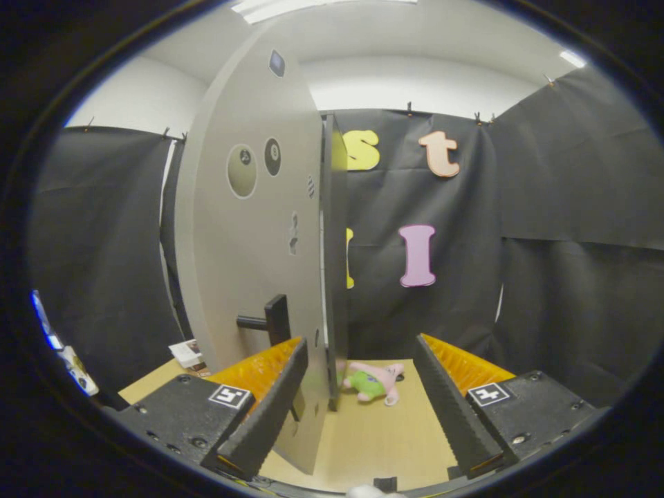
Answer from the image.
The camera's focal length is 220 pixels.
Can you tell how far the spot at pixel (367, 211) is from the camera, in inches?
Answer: about 37.2in
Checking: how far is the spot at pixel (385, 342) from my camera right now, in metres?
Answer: about 0.991m
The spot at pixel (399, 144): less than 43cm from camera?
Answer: no
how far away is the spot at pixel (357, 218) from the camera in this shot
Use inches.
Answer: about 37.6in
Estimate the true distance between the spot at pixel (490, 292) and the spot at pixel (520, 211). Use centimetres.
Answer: about 46.0cm
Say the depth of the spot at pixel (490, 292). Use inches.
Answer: about 33.3in
